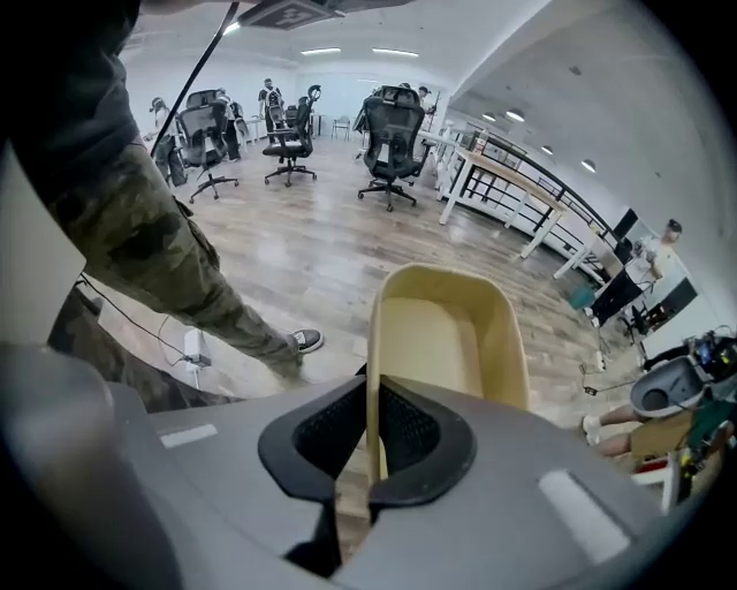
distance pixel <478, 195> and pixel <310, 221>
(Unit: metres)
2.33 meters
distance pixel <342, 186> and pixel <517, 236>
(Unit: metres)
2.55 meters
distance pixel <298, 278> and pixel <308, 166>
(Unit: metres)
2.44 meters
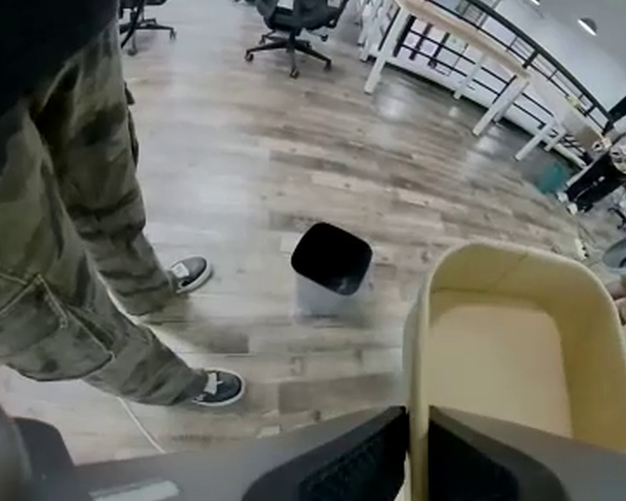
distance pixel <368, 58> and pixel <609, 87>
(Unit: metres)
5.77 meters
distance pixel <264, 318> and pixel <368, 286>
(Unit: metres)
0.44 meters
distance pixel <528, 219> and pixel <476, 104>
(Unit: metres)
1.83 meters
